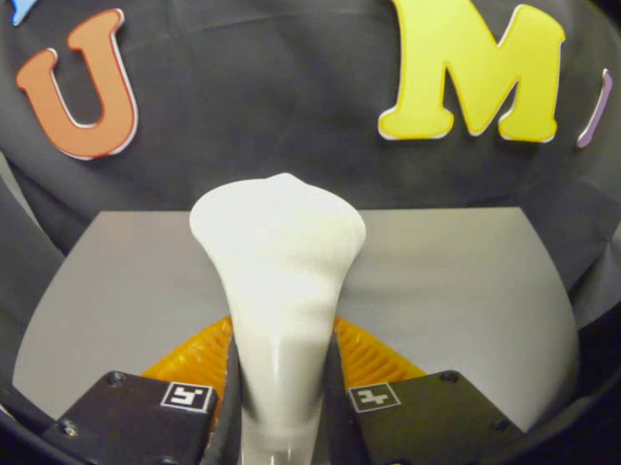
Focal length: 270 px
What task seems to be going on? A gripper is holding a smooth white object that flares out at one end.
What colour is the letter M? The letter M is yellow.
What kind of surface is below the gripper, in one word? Table
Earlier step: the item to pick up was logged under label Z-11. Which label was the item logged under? Label Z-11
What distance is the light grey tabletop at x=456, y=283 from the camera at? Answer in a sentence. In this image, the depth of the light grey tabletop at x=456, y=283 is roughly 16.2 centimeters.
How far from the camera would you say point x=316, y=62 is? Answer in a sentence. The distance from the camera to point x=316, y=62 is 26.6 centimeters.
